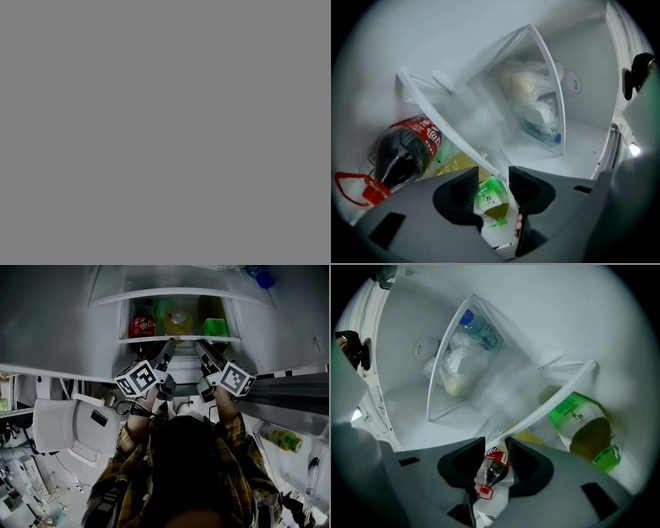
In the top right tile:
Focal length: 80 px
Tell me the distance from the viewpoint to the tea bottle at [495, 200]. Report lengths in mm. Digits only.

188

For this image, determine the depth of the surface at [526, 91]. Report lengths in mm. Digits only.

235

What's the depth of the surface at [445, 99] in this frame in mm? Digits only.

286

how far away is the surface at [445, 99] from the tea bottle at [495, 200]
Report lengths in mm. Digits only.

412

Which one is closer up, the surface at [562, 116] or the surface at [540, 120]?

surface at [562, 116]

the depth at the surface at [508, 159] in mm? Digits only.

394

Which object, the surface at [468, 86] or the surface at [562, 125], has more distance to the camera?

surface at [468, 86]

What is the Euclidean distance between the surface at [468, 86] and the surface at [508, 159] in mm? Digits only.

407

